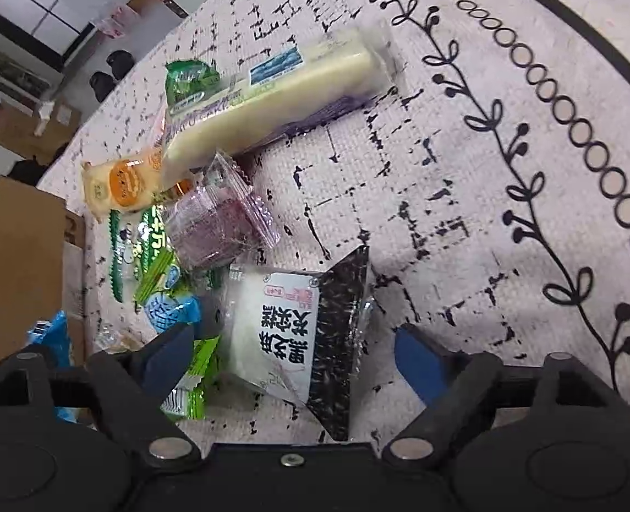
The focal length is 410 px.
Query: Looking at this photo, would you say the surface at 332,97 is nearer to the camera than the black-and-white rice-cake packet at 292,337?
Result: nope
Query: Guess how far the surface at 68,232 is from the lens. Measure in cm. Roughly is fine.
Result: 31
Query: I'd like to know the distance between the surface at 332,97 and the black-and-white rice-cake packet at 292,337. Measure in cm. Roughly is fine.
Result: 11
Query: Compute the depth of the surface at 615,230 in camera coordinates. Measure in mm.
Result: 97
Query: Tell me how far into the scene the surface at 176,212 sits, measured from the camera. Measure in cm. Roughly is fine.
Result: 19
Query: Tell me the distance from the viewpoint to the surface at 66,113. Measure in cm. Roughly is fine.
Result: 171
